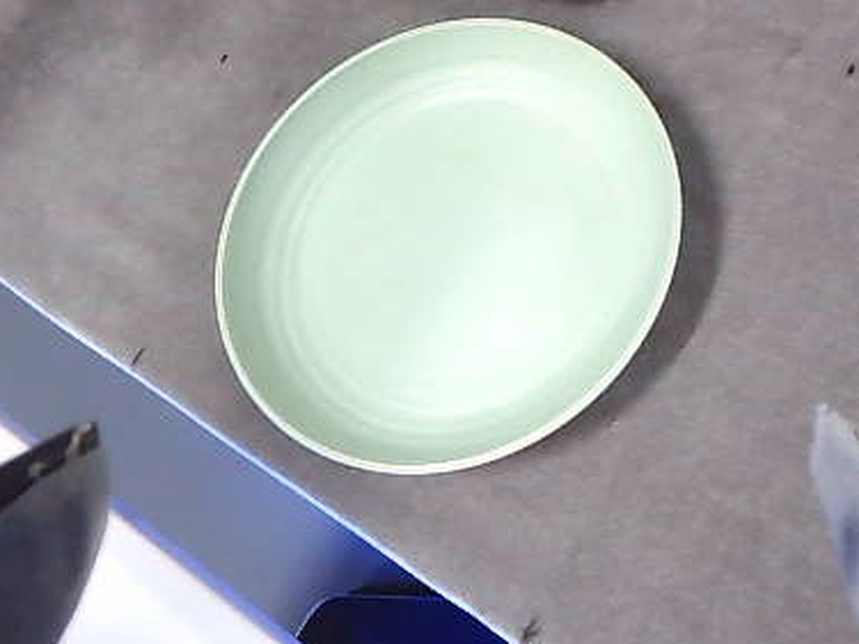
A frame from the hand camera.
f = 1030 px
Would the gripper's fingertips stop short of the plate at pixel [450, 232] on a forward move of 7 in? True or false?
=> true
Would a straight approach by the gripper miss the plate at pixel [450, 232] by more than 2 in? True or false?
=> true
